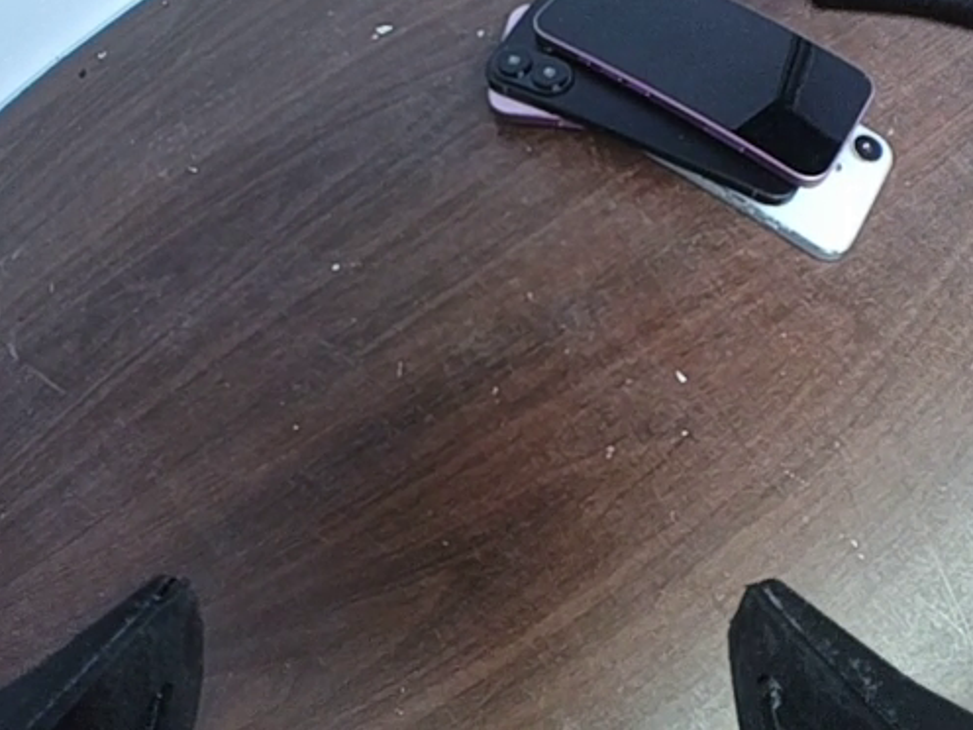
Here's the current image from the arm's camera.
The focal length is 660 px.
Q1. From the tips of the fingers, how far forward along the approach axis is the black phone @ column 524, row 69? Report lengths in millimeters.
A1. Approx. 231 millimeters

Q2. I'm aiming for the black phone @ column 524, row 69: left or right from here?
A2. Right

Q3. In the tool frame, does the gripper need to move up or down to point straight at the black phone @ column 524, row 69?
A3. Up

